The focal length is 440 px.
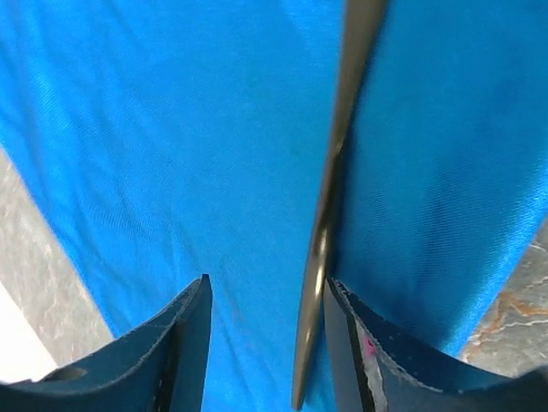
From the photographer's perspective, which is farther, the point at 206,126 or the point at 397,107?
the point at 206,126

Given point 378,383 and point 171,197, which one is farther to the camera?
point 171,197

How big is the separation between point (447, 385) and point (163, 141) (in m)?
0.152

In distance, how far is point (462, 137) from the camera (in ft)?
0.355

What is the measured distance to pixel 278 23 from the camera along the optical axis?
5.09 inches

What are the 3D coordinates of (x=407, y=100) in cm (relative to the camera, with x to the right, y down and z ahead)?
(3.5, -2.7, 11.4)

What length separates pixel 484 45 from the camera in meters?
0.098

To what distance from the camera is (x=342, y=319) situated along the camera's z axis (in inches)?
4.38

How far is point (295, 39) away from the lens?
0.128 meters

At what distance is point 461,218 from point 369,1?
0.060m

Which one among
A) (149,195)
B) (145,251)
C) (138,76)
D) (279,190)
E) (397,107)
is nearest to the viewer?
(397,107)

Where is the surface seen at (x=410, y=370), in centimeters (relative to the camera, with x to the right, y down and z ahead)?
(2.4, 2.8, 7.3)

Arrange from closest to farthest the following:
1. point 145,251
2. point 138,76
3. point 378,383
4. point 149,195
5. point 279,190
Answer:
1. point 378,383
2. point 279,190
3. point 138,76
4. point 149,195
5. point 145,251

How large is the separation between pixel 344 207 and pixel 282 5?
6.2 cm

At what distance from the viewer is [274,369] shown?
0.652 feet

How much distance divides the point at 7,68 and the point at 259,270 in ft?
0.611

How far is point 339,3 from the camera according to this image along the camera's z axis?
116 mm

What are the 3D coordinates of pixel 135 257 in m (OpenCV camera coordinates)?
(-0.077, 0.029, 0.240)

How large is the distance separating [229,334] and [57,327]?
0.257 m

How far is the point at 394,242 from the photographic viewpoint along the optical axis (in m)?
0.131

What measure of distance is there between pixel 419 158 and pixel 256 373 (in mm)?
141

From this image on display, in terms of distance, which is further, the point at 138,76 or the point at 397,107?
the point at 138,76

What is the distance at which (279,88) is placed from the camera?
0.452ft
